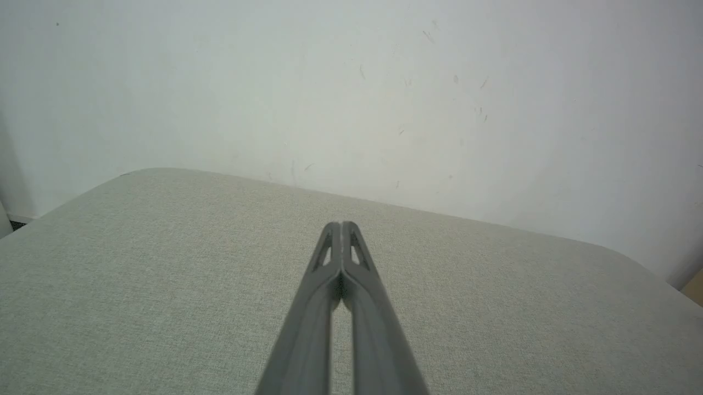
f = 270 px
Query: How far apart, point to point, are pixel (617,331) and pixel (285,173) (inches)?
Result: It's about 25.4 inches.
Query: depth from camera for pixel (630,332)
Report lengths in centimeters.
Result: Close to 31.5 centimeters.
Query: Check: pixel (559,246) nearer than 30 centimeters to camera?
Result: Nope.
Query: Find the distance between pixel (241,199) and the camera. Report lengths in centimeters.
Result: It's roughly 42.7 centimeters from the lens.
